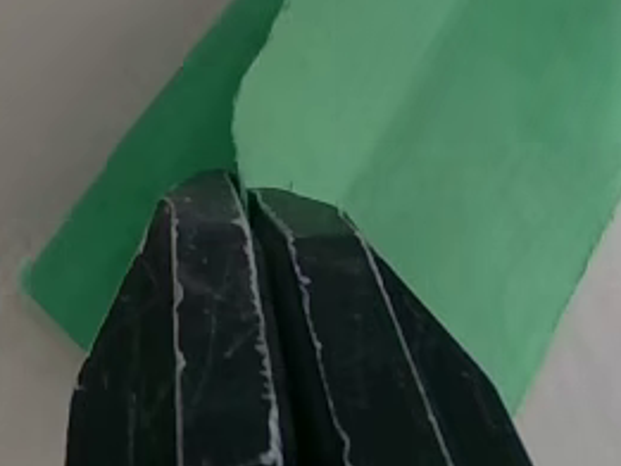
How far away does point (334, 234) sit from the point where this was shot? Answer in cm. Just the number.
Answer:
8.1
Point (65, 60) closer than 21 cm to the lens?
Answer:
yes
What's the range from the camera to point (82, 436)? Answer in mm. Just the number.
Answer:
65
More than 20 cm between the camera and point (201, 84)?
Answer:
no
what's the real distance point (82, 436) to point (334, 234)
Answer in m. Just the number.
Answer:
0.028
